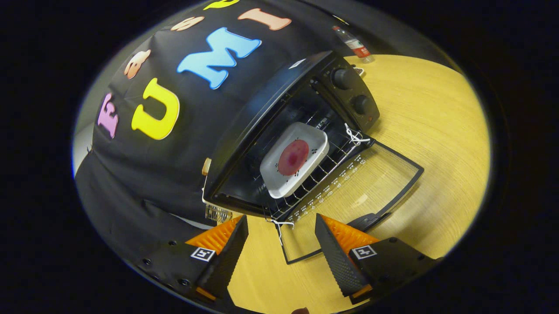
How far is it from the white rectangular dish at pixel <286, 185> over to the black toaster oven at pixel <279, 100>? Just about 15.7 cm.
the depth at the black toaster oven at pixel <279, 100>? About 15.7 cm from the camera.
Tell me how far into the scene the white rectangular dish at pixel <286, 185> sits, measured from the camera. Maybe 24.4 cm.
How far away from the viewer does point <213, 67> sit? Roughly 43.3 cm.
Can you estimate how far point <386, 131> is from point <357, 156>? Roughly 8.4 cm.
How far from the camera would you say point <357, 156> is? Roughly 23.9 cm from the viewpoint.
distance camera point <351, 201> Maybe 21.3 cm.
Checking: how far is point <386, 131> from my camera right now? I'd estimate 21.4 cm.
